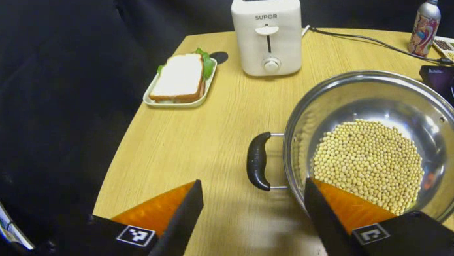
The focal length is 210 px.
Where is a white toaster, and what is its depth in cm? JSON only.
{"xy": [265, 4], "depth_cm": 30.3}
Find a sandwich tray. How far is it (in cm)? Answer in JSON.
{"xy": [145, 97], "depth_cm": 35.9}
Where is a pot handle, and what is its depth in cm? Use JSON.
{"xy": [256, 154], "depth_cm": 20.7}
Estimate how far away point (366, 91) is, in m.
0.27
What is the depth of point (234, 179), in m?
0.25
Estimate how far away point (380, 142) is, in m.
0.26
